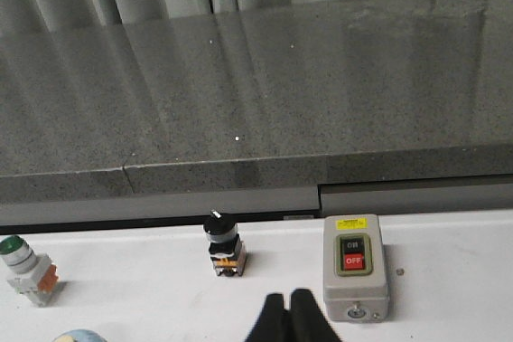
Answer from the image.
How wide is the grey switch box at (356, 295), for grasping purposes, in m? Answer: To fit around the grey switch box at (356, 295), the fingers should spread 0.056 m.
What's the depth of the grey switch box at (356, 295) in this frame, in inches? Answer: In camera coordinates, the grey switch box at (356, 295) has a depth of 15.8 in.
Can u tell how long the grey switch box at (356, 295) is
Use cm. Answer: The estimate for the length of the grey switch box at (356, 295) is 10.8 cm.
